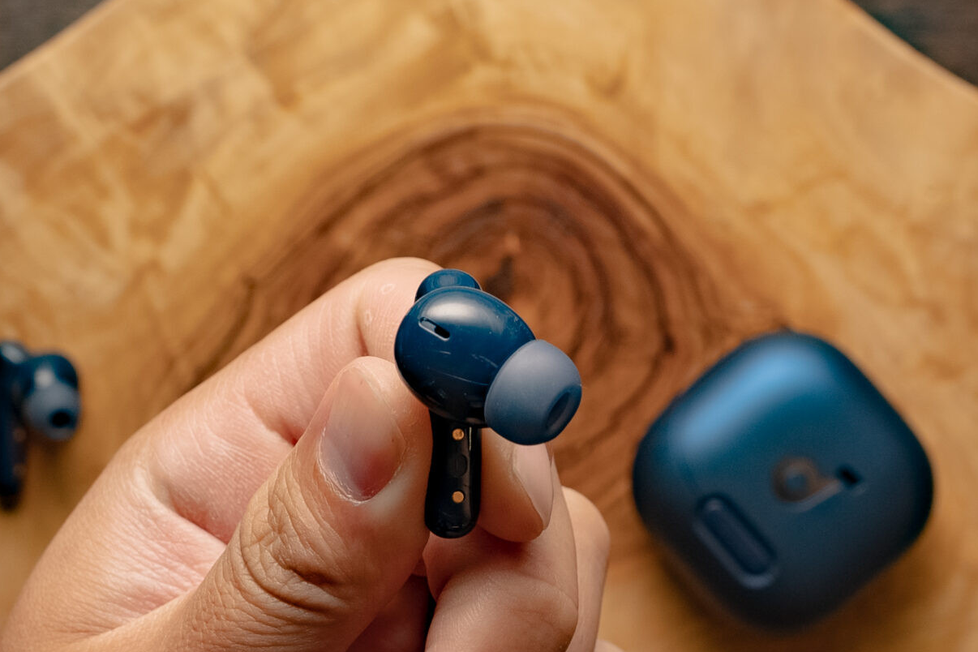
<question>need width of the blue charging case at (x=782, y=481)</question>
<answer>5.0 cm, roughly.</answer>
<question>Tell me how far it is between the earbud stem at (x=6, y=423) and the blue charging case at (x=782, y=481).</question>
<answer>~14.0 cm</answer>
